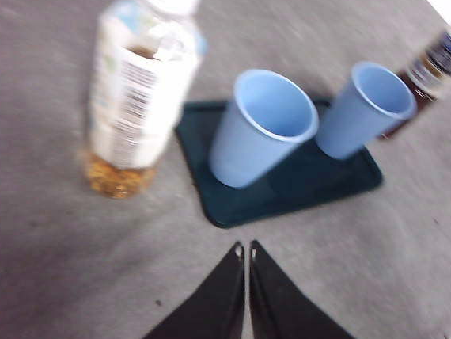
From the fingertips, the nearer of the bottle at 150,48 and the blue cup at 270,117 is the bottle.
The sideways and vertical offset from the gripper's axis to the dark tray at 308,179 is 7.5 centimeters to the right and 9.8 centimeters down.
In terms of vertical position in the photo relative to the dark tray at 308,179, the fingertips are further down.
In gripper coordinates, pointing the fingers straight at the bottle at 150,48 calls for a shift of 5.8 centimeters to the left and 6.2 centimeters up.
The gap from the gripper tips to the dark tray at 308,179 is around 32.6 centimeters.
